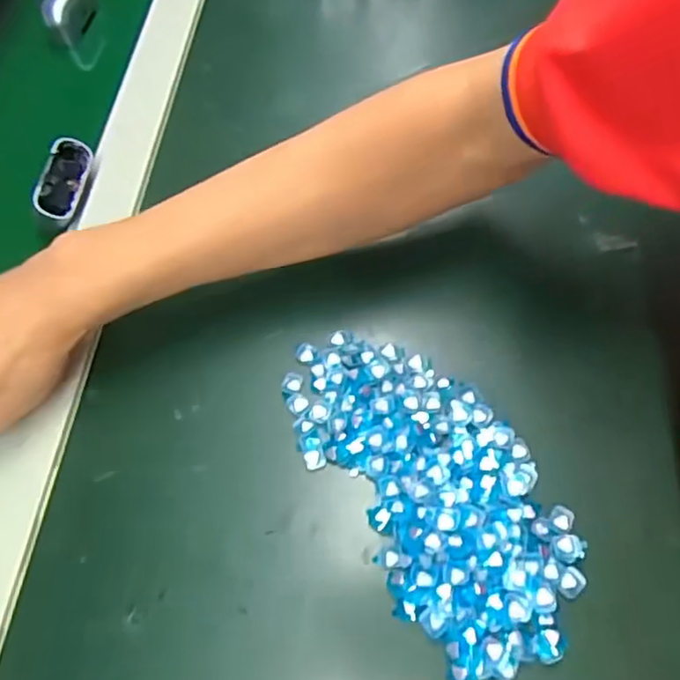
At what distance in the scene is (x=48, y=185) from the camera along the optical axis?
1.265 feet

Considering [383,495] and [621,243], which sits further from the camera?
[621,243]

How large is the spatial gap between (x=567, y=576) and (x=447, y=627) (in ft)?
0.196

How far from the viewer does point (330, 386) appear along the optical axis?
323mm

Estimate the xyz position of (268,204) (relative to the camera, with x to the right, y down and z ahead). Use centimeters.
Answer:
(-3.5, -6.6, 29.4)

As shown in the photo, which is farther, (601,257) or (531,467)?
(601,257)

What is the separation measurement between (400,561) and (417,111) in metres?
0.210

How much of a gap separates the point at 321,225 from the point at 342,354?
0.235 ft

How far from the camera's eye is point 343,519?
29.7cm

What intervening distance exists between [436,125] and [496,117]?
0.092 feet

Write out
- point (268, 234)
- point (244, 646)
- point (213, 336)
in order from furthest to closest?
point (213, 336)
point (268, 234)
point (244, 646)

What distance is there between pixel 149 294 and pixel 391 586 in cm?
18.4

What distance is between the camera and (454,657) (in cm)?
25.6

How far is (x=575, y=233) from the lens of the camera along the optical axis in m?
0.365

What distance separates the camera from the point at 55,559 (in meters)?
0.295

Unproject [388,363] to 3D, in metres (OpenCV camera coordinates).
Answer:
(0.026, 0.013, 0.328)

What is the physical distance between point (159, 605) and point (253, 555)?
0.156ft

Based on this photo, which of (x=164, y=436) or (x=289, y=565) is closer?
(x=289, y=565)

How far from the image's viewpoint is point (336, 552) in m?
0.290

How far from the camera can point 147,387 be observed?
33.2 cm

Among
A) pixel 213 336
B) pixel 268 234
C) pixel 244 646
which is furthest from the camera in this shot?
pixel 213 336

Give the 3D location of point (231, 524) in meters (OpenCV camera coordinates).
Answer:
(-0.054, 0.092, 0.300)

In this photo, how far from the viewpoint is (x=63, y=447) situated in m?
0.319
